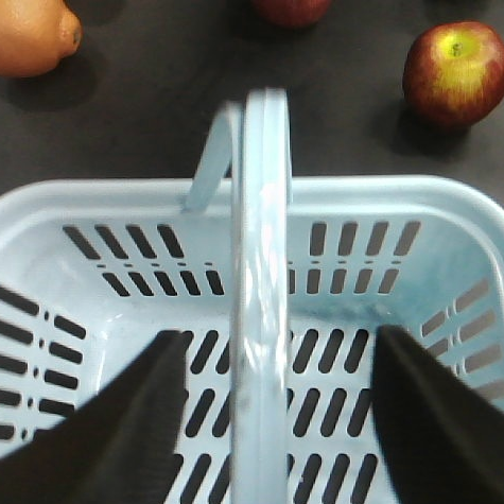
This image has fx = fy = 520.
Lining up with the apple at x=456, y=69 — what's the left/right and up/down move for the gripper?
13.0 centimeters to the right, 3.9 centimeters up.
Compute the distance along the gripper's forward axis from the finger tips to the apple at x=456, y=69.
28.8 centimeters.
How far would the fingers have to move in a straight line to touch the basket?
22.2 centimeters.
